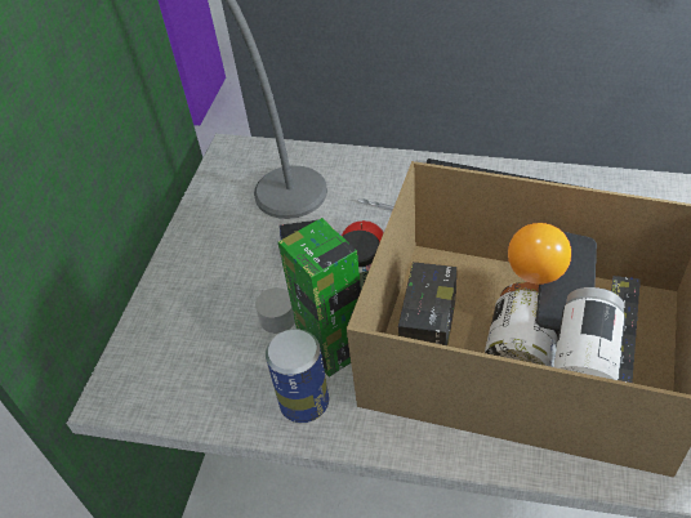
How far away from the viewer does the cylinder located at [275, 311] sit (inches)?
41.9 inches

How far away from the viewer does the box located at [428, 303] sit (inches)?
39.4 inches

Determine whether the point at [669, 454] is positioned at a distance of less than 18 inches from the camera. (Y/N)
N

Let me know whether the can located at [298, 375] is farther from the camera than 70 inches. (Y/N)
N

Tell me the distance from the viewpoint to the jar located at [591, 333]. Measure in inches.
33.1 inches

